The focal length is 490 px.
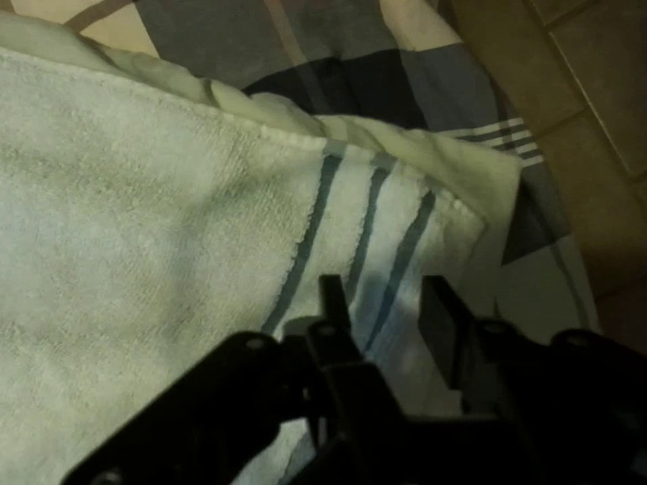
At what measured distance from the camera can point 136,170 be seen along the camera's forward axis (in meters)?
0.225

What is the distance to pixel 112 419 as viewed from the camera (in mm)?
209

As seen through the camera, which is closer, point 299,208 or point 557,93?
point 299,208

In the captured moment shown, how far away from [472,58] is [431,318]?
279 mm

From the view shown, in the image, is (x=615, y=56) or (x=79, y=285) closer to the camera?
(x=79, y=285)

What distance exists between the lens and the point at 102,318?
215mm

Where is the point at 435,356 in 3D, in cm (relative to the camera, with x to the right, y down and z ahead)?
(3.5, 3.5, 15.6)

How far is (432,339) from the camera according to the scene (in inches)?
6.27

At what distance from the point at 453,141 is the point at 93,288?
0.193 metres

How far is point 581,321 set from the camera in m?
0.368

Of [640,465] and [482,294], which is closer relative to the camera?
[640,465]

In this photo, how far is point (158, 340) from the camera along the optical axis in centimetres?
21.1

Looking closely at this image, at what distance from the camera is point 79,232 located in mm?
223

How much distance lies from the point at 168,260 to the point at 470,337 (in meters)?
0.138

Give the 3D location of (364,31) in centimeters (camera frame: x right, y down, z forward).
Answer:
(2.6, -13.9, 32.8)

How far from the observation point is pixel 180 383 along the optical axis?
0.102 m

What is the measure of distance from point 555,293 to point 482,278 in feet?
0.479

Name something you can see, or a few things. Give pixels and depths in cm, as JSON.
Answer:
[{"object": "whitish towel", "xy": [62, 236], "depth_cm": 22.4}, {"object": "tiled floor", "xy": [622, 135], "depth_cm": 90.6}]
